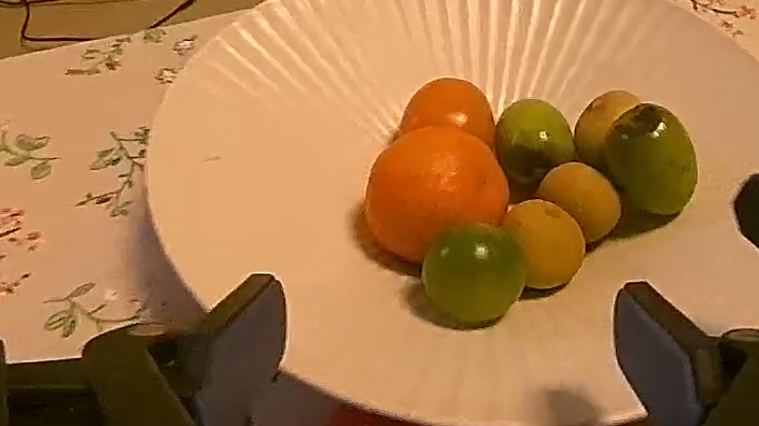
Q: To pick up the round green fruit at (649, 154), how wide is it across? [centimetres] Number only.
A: 2.7
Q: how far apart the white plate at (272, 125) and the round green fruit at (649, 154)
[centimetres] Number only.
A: 12.2
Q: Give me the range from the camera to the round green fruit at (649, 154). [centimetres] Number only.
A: 23.4
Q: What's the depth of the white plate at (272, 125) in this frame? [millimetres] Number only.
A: 263
